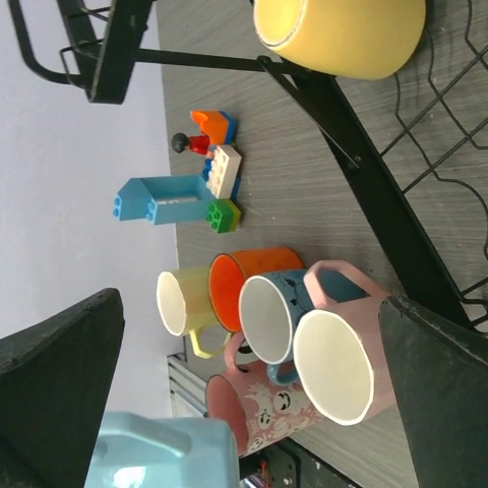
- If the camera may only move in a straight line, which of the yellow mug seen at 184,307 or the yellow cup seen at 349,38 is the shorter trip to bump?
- the yellow cup
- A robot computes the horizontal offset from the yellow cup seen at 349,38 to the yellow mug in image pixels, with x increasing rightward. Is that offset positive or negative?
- negative
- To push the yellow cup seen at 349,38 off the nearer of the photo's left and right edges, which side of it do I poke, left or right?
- left
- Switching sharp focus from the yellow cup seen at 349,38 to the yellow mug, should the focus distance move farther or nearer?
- farther
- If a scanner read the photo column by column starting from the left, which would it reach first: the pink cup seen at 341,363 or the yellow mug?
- the yellow mug
